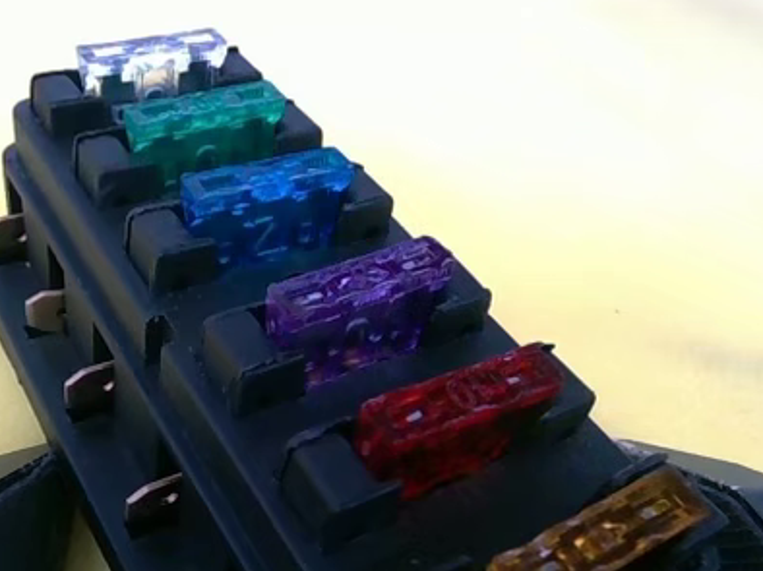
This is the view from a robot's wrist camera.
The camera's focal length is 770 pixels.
If you scanned the image starting at its right edge, which would you reach last, the blue-teal fuse near 270,206 or the small pale translucent fuse near 142,68?
The small pale translucent fuse.
After a 180-degree roll of the camera about its lens axis, is the blue-teal fuse near 270,206 pictured to the left or right of the small pale translucent fuse near 142,68?
Left.
